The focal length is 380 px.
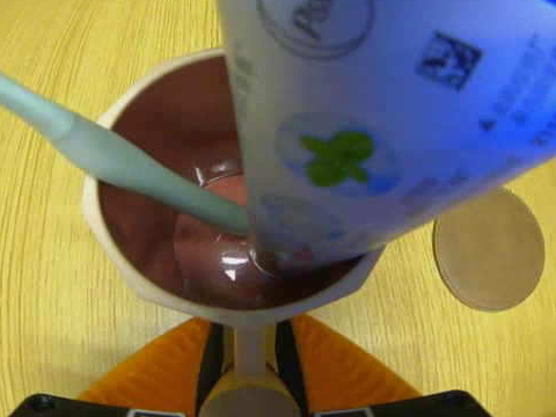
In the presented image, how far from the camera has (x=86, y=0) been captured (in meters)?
0.260

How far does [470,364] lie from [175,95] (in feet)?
0.800

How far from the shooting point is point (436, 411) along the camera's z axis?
71 mm

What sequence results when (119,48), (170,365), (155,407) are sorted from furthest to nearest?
1. (119,48)
2. (170,365)
3. (155,407)

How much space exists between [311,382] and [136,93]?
0.106 metres

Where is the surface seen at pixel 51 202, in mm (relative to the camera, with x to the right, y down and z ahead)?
(-138, -1, 197)

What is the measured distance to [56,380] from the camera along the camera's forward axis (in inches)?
6.63

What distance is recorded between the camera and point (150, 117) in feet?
0.352

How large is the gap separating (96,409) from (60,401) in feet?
0.034

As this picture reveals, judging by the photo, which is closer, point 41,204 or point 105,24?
point 41,204

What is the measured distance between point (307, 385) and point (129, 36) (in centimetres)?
29.1

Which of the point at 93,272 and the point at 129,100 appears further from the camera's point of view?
the point at 93,272

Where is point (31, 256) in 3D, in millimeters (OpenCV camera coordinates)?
(-146, 37, 185)

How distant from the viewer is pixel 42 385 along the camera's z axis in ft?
0.543

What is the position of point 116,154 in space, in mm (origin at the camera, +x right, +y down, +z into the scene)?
(-41, -15, 88)

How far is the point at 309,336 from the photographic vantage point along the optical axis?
12.1 centimetres

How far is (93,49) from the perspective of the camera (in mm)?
241

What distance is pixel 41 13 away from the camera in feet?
0.826

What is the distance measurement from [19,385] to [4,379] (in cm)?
1.2

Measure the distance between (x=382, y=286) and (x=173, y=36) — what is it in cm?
25.3

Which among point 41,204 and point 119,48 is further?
point 119,48

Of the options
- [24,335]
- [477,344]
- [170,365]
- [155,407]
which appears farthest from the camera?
[477,344]

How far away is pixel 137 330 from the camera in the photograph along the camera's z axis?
0.616 feet
